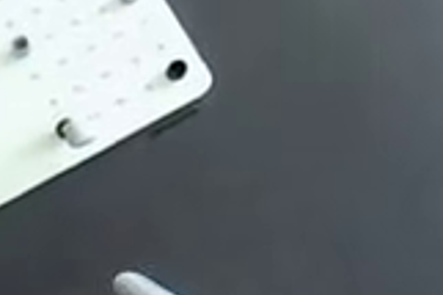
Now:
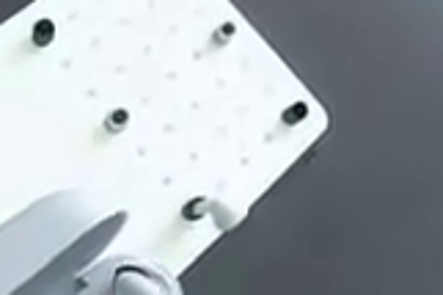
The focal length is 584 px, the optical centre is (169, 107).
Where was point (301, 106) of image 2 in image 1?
[181, 64]
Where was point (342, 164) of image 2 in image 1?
[219, 126]
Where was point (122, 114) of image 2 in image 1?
[23, 43]
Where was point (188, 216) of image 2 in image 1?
[59, 134]
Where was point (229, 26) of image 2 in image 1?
out of view
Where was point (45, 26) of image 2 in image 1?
out of view
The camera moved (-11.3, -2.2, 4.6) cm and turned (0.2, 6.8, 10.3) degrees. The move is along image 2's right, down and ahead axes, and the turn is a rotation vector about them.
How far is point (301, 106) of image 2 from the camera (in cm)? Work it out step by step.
Same point in image 1: (181, 64)
Lens distortion: small
Corrected for the turn = (181, 64) rotated by (-0.2, -6.8, -10.3) degrees = (104, 71)
Parallax in x = 104 - 301 = -197 px
Pixels from centre = 104 - 169 = -65 px
Depth = (focal length * move right - pixels from centre * move ahead) / parallax = (584 * (-11.3) - (-65) * 4.6) / (-197) = (-6599.2 - (-299)) / (-197) = -6300.2 / (-197) = 32.0 cm
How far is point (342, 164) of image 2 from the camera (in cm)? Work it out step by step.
Same point in image 1: (219, 126)
Lens distortion: too large to triangulate
Depth by eye: about 33.4 cm
